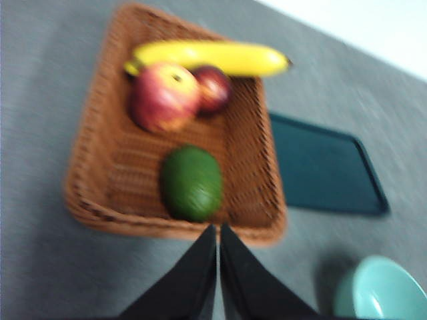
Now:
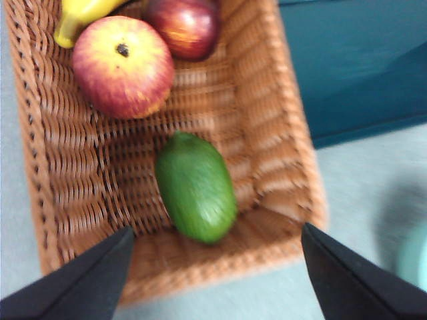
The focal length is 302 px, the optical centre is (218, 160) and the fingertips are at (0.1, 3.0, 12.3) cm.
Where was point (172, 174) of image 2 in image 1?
[184, 158]
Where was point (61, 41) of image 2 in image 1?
[129, 69]
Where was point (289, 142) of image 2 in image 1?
[264, 173]
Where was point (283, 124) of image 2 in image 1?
[261, 162]
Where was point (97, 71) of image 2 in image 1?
[156, 81]
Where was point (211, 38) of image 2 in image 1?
[224, 103]
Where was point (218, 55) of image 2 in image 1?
[219, 124]
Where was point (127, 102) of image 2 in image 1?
[166, 106]
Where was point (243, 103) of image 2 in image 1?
[231, 152]
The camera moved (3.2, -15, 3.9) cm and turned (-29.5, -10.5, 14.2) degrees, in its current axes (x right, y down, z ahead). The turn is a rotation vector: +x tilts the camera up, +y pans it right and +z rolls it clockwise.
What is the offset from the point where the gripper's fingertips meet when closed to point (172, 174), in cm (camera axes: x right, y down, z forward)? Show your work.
Match in image 1: (184, 158)
Lens distortion: small
With the camera's turn undone = (184, 158) rotated by (29.5, 10.5, -14.2) degrees = (218, -9)
Parallax in y = -9 − 174 = -183 px
Pixels from centre = -9 − 160 = -169 px
Depth = (focal length × move down − pixels from centre × move ahead) / parallax = (302 × (-15) − (-169) × 3.9) / (-183) = (-4530 − (-659.1)) / (-183) = -3870.9 / (-183) = 21.2 cm
Right of the camera = (x − centre x) × depth / focal length = (172 − 218) × 21.2 / 302 = -3.2 cm
Down from the camera = (y − centre y) × depth / focal length = (174 − 160) × 21.2 / 302 = 1.0 cm
From the fingertips = (right, down, depth) − fingertips = (-3.2, 1.0, 21.2) − (0.1, 3.0, 12.3) = (-3.3, -2.0, 8.9) cm
Between the fingers? no
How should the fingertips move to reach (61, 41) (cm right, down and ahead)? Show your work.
Match in image 1: (129, 69)
Lens distortion: small
With the camera's turn undone = (129, 69) rotated by (29.5, 10.5, -14.2) degrees = (120, -111)
Parallax in y = -111 − 41 = -152 px
Pixels from centre = -111 − 160 = -271 px
Depth = (focal length × move down − pixels from centre × move ahead) / parallax = (302 × (-15) − (-271) × 3.9) / (-152) = (-4530 − (-1056.9)) / (-152) = -3473.1 / (-152) = 22.8 cm
Right of the camera = (x − centre x) × depth / focal length = (61 − 218) × 22.8 / 302 = -11.9 cm
Down from the camera = (y − centre y) × depth / focal length = (41 − 160) × 22.8 / 302 = -9.0 cm
From the fingertips = (right, down, depth) − fingertips = (-11.9, -9.0, 22.8) − (0.1, 3.0, 12.3) = (-12.0, -12.0, 10.5) cm
Between the fingers? no
